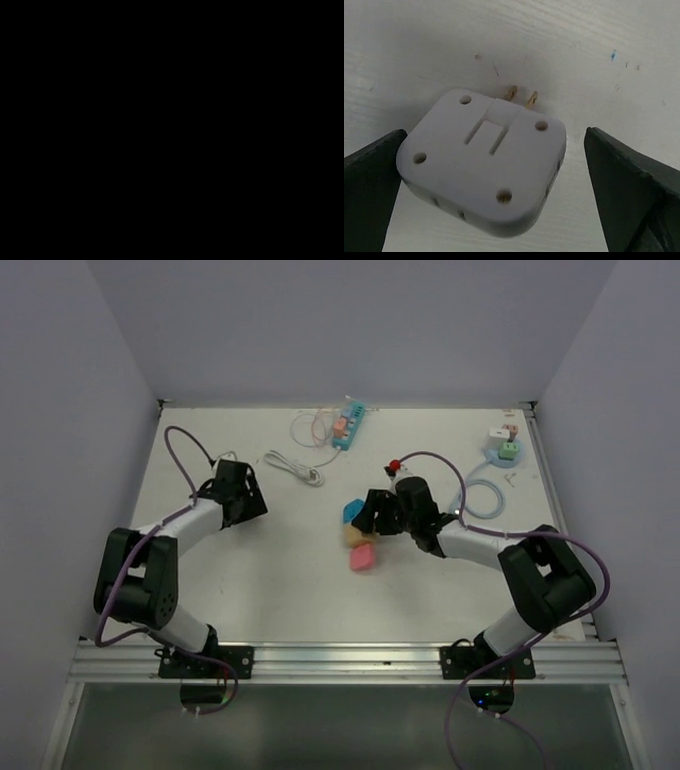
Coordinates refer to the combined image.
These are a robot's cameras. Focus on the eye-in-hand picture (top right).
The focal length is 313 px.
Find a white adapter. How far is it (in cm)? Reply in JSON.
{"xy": [486, 160], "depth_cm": 12.0}
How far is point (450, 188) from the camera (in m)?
0.112
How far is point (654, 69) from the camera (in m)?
0.187
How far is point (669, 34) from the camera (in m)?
0.184
